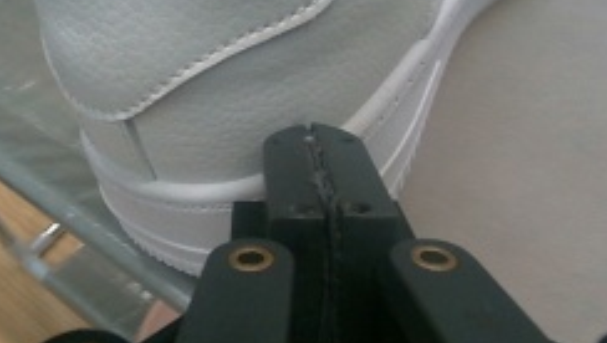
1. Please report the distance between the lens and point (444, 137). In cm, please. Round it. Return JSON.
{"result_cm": 17}
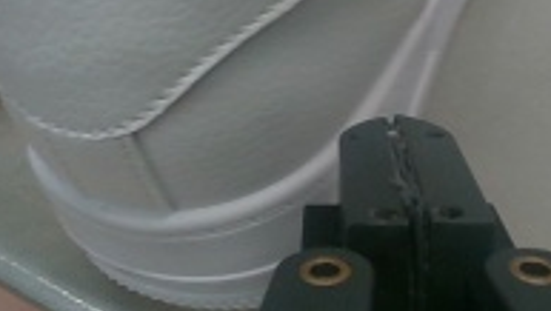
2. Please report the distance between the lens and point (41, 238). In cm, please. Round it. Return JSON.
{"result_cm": 16}
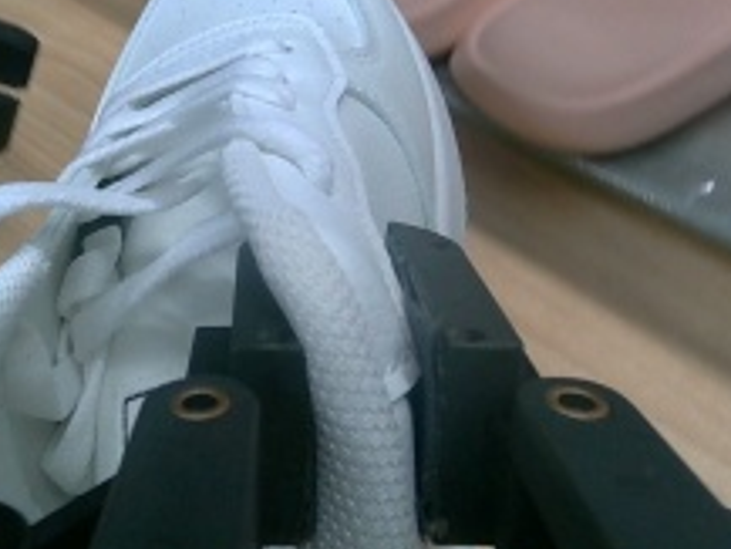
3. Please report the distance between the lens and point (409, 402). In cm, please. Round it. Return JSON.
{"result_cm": 8}
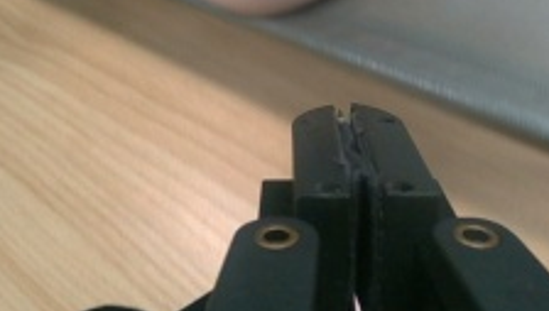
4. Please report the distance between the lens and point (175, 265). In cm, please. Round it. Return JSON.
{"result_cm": 22}
